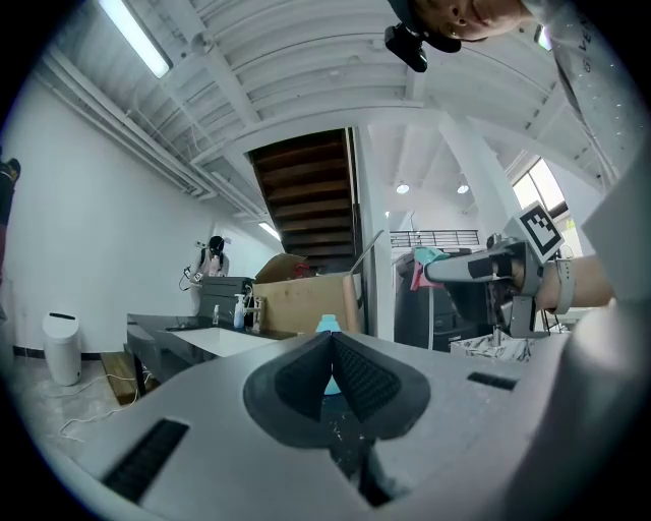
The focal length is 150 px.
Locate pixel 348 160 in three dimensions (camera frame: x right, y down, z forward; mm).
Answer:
(251, -1213, 1671)

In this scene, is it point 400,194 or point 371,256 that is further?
point 400,194

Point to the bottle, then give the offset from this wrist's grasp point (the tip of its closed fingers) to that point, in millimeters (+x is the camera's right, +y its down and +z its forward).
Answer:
[327,325], offset (-9, 67, 158)

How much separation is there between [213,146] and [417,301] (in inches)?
99.34

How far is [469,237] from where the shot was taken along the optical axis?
3890 millimetres

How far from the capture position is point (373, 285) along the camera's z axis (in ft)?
3.310

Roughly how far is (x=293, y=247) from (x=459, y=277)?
265.8 cm

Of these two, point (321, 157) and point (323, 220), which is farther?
point (323, 220)

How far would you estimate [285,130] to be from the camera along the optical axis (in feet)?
4.244

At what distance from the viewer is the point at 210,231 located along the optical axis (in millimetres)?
2354

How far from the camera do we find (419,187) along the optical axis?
2.607 metres

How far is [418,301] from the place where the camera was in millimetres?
890

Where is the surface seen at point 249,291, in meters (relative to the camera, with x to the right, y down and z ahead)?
(-0.606, 0.248, 1.106)

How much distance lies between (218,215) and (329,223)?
7.076 ft

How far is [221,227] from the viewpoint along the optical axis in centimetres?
260.8

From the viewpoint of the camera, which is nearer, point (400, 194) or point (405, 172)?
point (405, 172)

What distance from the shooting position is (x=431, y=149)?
176.9cm

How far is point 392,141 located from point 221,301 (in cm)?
281.9
